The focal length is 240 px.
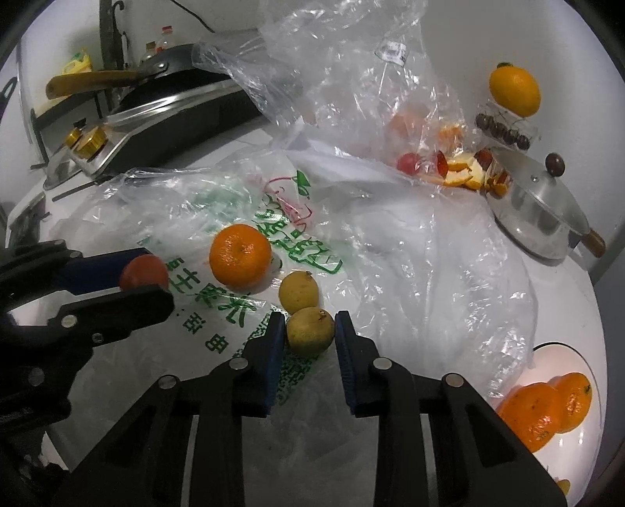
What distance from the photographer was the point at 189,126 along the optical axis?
25.8 cm

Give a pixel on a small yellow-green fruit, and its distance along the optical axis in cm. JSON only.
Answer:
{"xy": [311, 332], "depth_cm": 10.8}

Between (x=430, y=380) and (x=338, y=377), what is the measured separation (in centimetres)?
6.2

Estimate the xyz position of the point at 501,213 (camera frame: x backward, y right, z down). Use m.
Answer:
(-0.200, 0.212, -0.046)

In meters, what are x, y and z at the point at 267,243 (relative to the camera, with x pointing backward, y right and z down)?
(-0.147, -0.025, -0.007)

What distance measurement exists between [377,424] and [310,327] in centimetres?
6.6

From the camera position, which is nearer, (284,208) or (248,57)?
(284,208)

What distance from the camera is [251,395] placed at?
6.6 centimetres

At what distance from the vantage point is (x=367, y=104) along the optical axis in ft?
0.64

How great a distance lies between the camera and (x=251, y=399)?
0.06 meters

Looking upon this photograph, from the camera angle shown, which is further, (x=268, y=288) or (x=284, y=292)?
(x=268, y=288)

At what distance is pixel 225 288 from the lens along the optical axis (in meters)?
0.15

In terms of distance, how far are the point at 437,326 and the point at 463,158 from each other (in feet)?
0.90

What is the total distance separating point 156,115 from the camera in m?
0.21

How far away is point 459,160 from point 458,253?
236mm

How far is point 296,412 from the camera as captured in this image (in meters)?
0.11

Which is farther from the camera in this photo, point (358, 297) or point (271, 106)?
point (271, 106)

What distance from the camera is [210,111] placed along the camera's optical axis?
26.9cm
